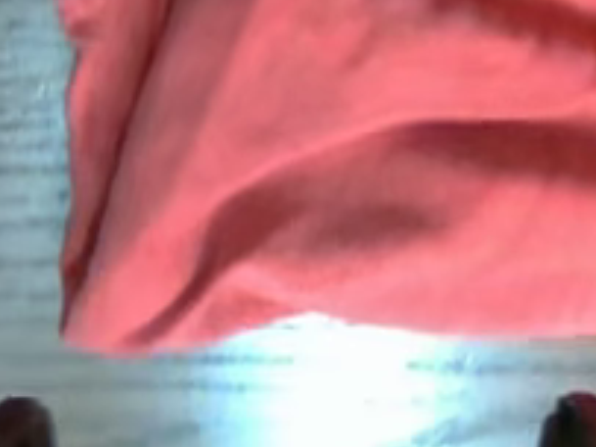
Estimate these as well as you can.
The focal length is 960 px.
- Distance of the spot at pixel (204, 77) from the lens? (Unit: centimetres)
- Maybe 16.8 centimetres.
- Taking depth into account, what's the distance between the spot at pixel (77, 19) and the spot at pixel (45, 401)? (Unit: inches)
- I get 3.2 inches.
